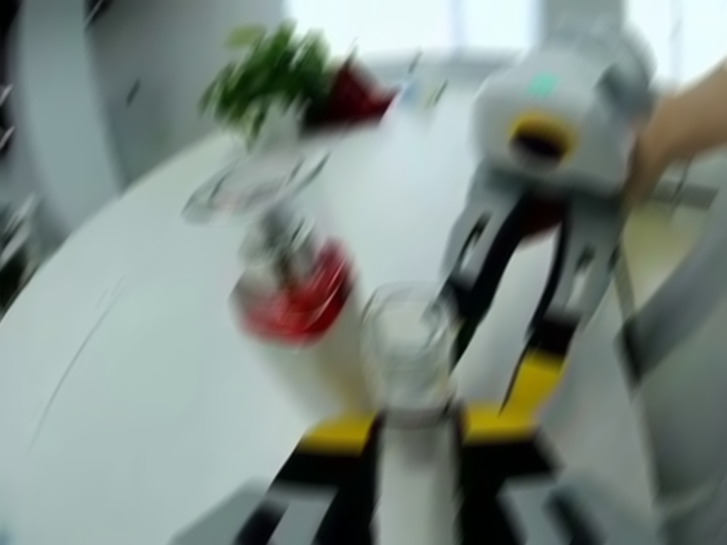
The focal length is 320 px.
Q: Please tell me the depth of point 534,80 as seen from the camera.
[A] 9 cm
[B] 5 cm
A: [A]
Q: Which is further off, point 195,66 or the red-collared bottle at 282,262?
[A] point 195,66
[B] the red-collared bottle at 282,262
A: [A]
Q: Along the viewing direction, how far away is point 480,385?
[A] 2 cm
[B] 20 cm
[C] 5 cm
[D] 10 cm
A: [B]
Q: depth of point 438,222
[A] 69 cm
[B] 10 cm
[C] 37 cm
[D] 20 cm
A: [C]
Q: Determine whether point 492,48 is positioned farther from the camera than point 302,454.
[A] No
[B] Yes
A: [B]
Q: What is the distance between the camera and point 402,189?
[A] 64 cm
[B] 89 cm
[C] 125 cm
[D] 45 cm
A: [D]
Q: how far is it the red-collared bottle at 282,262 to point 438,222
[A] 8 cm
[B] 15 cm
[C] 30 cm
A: [C]
